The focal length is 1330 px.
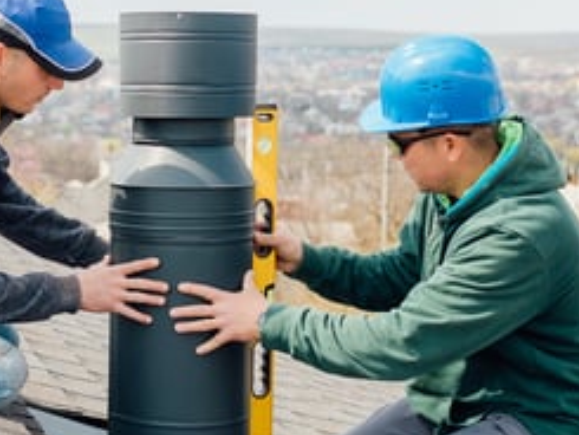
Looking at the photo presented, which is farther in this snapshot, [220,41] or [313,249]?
[313,249]

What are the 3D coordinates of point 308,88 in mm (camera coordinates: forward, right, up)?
(27977, 390, 2701)

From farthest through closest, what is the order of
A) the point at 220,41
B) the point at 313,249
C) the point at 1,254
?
the point at 1,254 → the point at 313,249 → the point at 220,41

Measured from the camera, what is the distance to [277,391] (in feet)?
23.5

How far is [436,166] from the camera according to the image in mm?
3905

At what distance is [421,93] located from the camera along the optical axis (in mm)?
3792

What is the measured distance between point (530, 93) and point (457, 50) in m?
47.6

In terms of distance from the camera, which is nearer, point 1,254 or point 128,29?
point 128,29

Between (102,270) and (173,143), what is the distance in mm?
409

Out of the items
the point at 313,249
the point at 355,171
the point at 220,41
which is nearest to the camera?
the point at 220,41

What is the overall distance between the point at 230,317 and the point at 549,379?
1004 mm

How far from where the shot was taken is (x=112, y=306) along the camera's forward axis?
12.1ft

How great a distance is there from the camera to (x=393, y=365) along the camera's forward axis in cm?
369

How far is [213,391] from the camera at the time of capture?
12.5 feet

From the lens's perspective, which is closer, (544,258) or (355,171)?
(544,258)

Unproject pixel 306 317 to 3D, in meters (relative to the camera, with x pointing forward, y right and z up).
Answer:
(3.73, 0.05, -0.28)

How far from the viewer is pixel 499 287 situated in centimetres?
367

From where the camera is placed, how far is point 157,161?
12.2ft

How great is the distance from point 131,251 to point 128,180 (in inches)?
8.1

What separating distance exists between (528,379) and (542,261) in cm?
47

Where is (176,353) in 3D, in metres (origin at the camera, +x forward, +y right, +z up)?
(3.76, -0.32, -0.39)

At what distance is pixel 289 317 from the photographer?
3.72 m

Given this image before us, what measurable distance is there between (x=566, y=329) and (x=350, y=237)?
29.2 metres
